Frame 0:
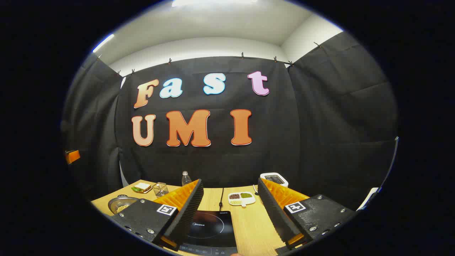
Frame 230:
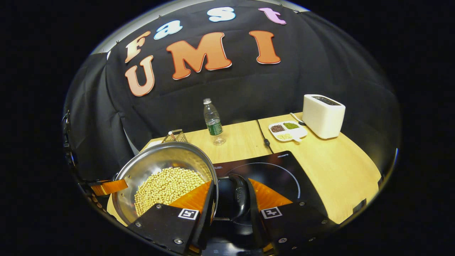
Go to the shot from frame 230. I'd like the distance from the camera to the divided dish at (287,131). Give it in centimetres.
The depth is 49 cm.
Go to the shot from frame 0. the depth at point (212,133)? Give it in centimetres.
Approximately 93 cm.
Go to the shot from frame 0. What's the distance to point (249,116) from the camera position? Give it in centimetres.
96 cm from the camera.
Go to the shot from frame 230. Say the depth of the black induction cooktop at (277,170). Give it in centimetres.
Roughly 27 cm from the viewpoint.
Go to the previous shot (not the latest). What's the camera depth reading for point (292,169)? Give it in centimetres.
Roughly 91 cm from the viewpoint.
